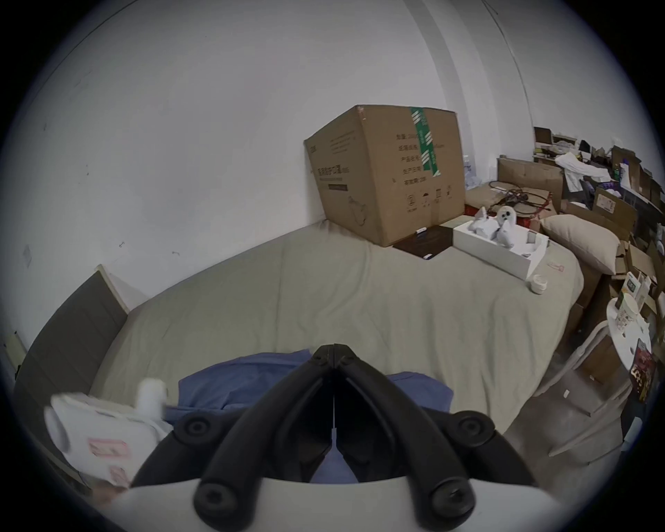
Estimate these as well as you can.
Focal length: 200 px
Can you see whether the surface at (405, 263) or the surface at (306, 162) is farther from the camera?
the surface at (306, 162)

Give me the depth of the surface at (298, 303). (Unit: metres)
0.514 m

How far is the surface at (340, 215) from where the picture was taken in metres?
0.951 m

